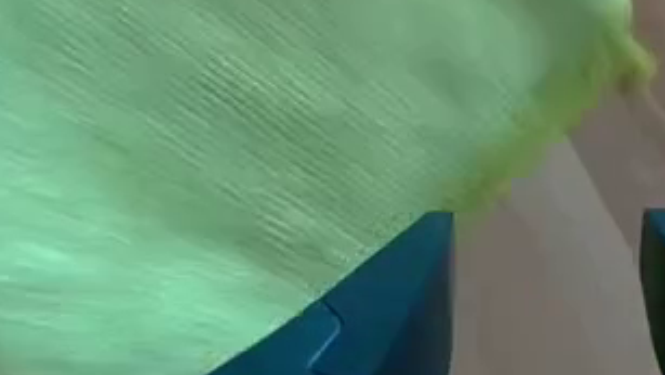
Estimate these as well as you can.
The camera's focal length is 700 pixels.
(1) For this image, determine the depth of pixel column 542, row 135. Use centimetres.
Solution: 14.6 centimetres
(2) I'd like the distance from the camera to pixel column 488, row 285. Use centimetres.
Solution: 14.6 centimetres
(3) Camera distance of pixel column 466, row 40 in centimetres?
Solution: 14.6 centimetres
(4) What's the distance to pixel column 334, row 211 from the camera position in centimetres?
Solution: 14.7 centimetres
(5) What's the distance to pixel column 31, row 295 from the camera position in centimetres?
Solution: 14.8 centimetres
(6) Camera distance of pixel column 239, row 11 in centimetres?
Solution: 14.7 centimetres
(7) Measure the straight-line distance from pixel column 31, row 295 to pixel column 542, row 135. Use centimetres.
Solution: 10.4 centimetres
